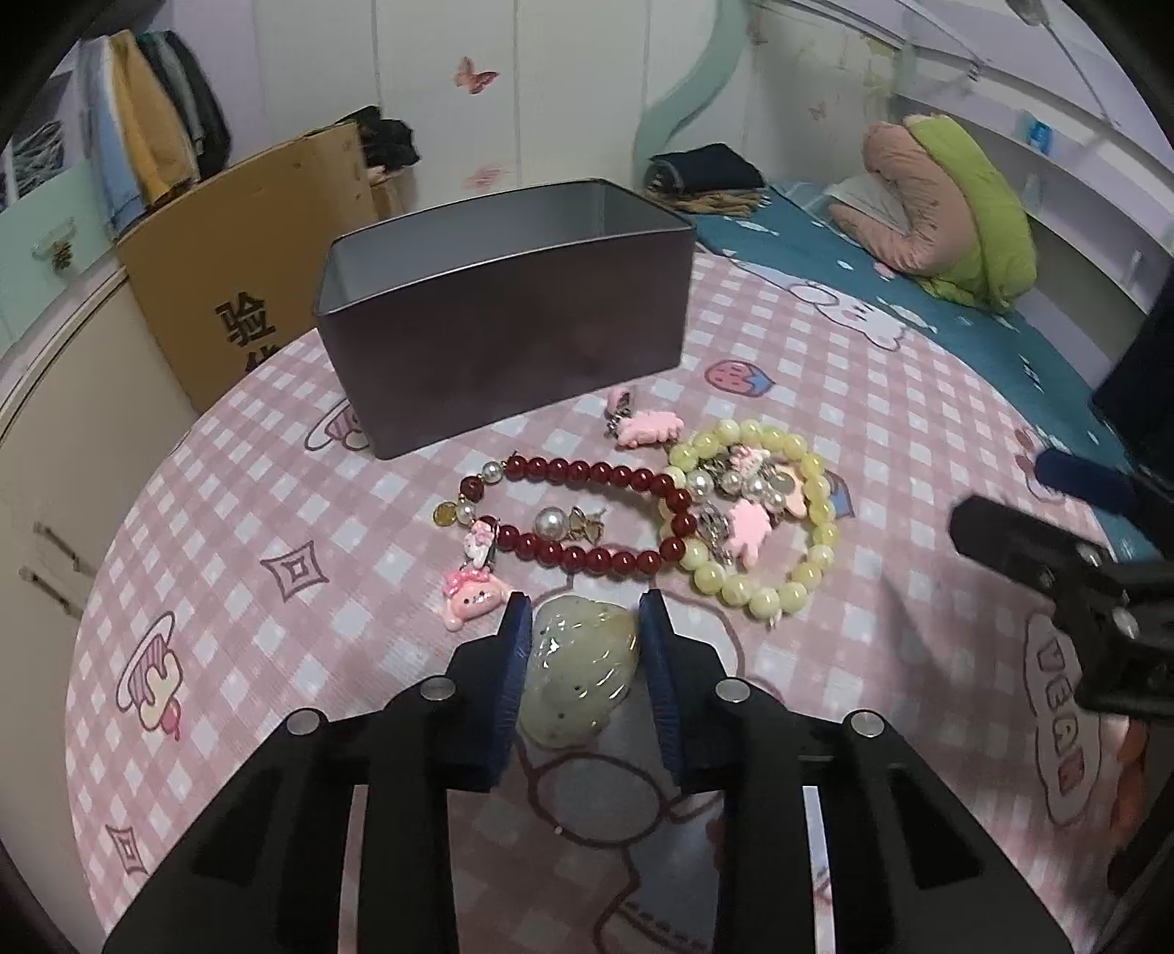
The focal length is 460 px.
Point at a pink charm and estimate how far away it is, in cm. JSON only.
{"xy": [475, 594], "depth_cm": 13.0}
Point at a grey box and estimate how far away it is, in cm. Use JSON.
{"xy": [462, 316], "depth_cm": 14.1}
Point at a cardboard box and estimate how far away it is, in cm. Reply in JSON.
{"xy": [246, 293], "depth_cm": 56.1}
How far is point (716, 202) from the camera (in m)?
1.105
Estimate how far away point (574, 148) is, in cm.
114.1
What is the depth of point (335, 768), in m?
0.061
